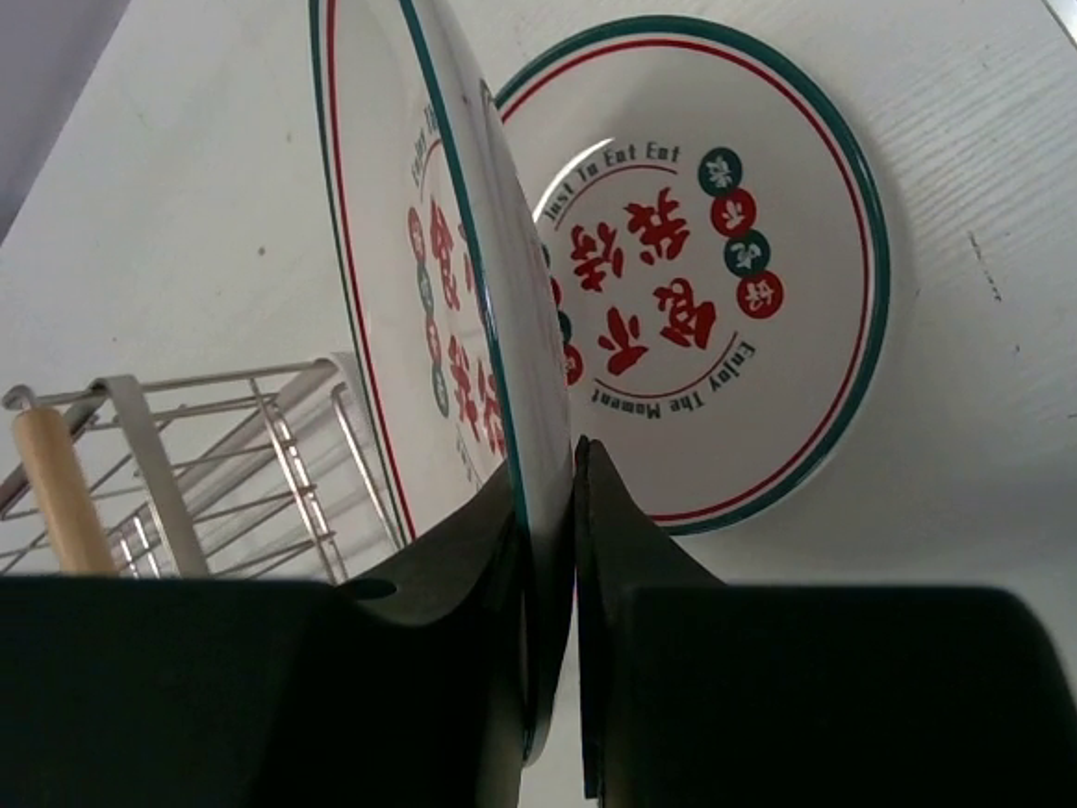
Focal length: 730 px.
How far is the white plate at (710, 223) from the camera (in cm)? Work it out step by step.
Real size ≈ 18.6 cm
Edges: (659, 17), (770, 503)
Size in the image = √((770 - 659)² + (503 - 17)²) = 499 px
Depth = focal length · real size / size in the image = 730 · 18.6 / 499 = 27.2 cm
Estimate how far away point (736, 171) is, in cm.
27.6
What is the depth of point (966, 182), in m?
0.242
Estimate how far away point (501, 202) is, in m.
0.102
